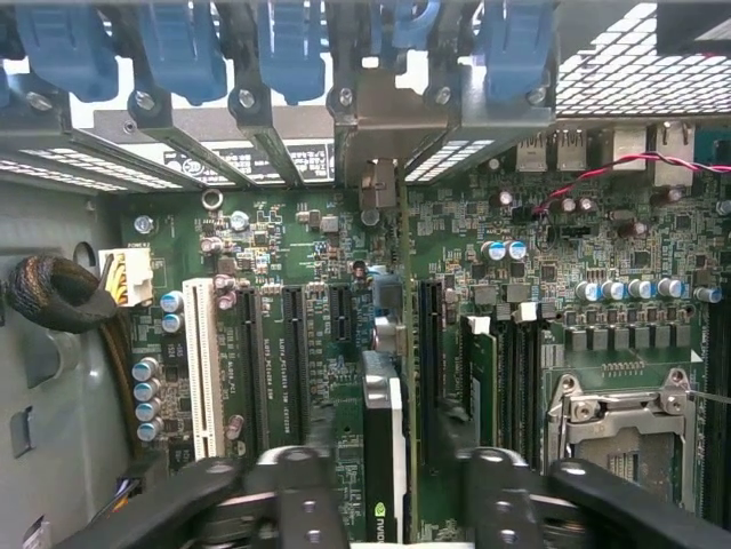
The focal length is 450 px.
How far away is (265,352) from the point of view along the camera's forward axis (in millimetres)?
204

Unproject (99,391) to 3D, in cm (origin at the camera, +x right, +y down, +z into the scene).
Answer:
(-11.1, 4.7, 18.6)

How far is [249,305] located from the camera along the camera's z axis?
0.20 metres

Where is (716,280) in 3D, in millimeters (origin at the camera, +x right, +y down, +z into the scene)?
(170, 0, 215)

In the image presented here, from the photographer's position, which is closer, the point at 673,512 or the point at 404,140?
the point at 673,512

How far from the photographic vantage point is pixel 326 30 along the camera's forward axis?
0.272 ft

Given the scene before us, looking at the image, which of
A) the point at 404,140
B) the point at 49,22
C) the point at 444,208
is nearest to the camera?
the point at 49,22

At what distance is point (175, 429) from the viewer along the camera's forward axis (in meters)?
0.20

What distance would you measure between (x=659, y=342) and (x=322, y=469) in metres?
0.18

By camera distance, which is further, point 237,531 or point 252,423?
point 252,423

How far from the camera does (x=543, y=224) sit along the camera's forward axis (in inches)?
8.15

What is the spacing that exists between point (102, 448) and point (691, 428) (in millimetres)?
272

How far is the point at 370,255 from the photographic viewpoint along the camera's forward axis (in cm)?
20.4

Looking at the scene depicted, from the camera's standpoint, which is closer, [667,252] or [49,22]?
[49,22]

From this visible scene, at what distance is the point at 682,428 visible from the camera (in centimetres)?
21.6

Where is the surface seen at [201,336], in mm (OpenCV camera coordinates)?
(-69, 24, 190)

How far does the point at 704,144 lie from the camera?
0.664 feet

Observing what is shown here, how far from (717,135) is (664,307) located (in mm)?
81

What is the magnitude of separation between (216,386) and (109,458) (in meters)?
0.05

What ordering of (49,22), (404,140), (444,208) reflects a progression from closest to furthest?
(49,22) → (404,140) → (444,208)

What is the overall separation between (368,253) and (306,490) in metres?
0.13

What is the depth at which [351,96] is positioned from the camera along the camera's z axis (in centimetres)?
9.3

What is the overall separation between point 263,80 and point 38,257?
4.30 inches
